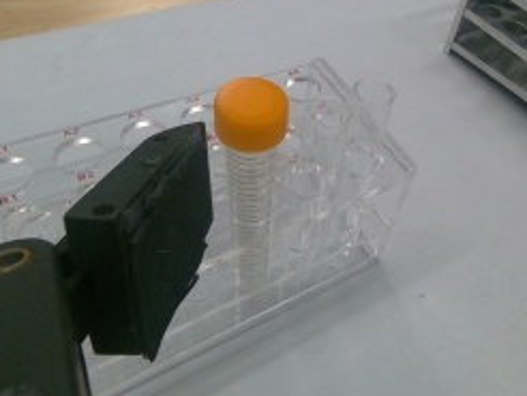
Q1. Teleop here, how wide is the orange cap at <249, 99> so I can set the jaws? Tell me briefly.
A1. For the orange cap at <249, 99>, the width is 2.0 cm.

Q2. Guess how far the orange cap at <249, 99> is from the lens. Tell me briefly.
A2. The estimated depth of the orange cap at <249, 99> from the camera is 12.9 cm.

